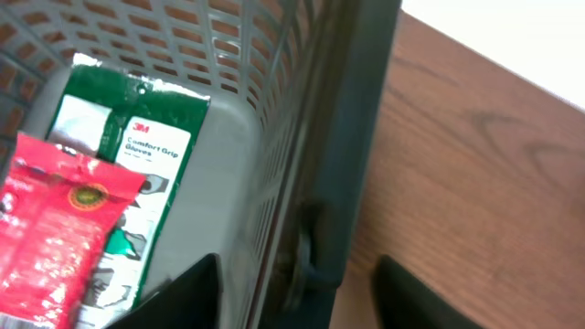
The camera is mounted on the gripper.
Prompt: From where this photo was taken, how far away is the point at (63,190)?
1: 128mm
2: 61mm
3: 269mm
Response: 3

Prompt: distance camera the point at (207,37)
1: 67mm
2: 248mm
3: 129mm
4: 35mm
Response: 2

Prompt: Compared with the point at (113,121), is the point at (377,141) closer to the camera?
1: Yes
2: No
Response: 2

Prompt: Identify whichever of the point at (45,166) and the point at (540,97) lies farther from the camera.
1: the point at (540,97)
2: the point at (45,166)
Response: 1

